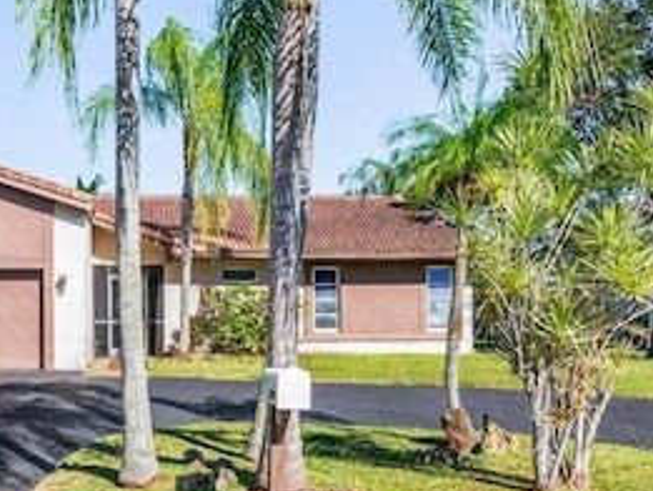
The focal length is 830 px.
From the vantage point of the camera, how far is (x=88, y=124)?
57.2ft

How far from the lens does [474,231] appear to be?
746 cm

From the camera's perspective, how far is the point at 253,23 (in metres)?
8.31

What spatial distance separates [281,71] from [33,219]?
11379mm

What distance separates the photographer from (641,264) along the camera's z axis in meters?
6.72

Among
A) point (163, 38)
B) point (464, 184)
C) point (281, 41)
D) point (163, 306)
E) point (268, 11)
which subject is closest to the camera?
point (281, 41)

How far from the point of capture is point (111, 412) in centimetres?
1154

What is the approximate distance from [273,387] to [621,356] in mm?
3023

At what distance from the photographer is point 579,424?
6953 mm

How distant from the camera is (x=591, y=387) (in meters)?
6.86

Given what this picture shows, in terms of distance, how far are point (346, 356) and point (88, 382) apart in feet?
26.3

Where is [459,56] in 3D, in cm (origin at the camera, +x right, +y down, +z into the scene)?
(122, -180, 845)

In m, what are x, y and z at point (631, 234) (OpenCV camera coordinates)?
(2.28, -0.07, 6.94)

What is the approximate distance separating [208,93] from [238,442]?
994 centimetres

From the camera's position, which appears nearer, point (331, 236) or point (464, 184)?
point (464, 184)

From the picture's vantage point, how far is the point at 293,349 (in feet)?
21.7

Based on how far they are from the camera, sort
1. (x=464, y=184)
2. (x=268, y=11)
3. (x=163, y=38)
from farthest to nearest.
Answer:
(x=163, y=38), (x=464, y=184), (x=268, y=11)

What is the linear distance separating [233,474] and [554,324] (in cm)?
278

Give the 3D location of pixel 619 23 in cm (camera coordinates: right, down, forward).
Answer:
(818, -632, 2620)

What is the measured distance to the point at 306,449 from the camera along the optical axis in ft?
28.3

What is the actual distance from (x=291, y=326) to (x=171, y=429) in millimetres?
3827

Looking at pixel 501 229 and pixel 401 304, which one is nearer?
pixel 501 229

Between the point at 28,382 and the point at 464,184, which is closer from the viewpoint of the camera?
the point at 464,184
